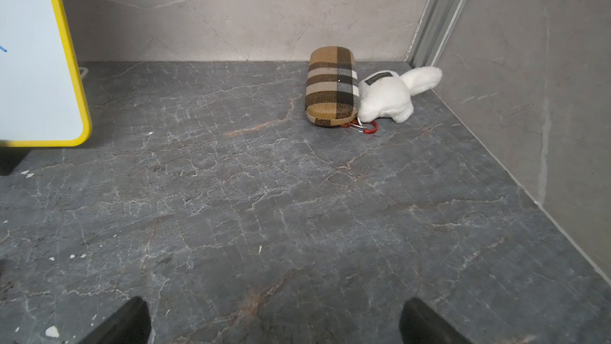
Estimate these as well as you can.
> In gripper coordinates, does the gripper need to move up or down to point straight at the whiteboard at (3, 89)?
up
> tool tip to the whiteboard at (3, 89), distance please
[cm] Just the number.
28.3
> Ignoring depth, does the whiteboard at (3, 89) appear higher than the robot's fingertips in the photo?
yes
